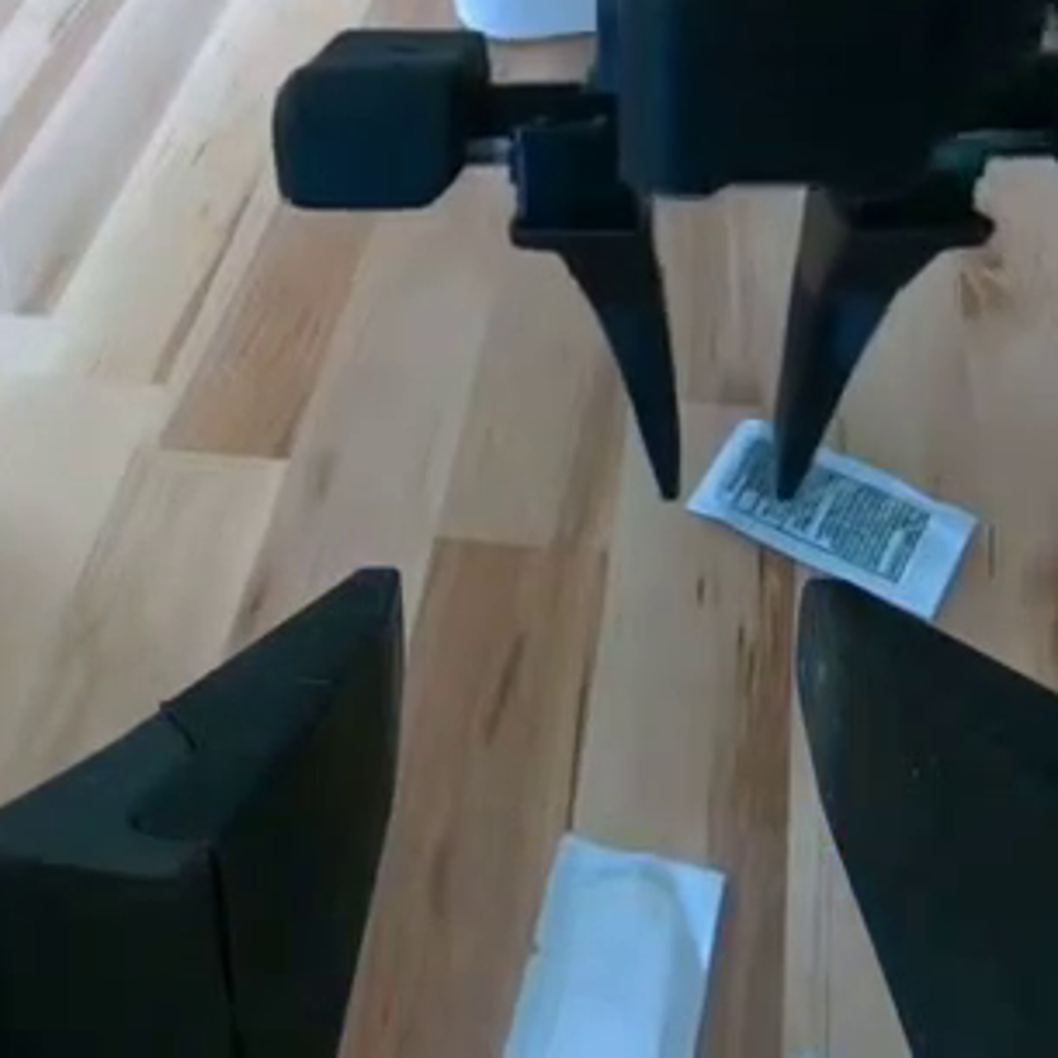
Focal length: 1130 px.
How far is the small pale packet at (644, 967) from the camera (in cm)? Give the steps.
Real size ≈ 3.3 cm
Opposite edges: (537, 944), (706, 981)
Size in the image = √((706 − 537)² + (981 − 944)²) = 173 px
Depth = focal length × real size ÷ size in the image = 1130 × 3.3 ÷ 173 = 21.6 cm
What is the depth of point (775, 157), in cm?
16.3
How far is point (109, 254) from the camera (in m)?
0.357
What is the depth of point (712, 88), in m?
0.159
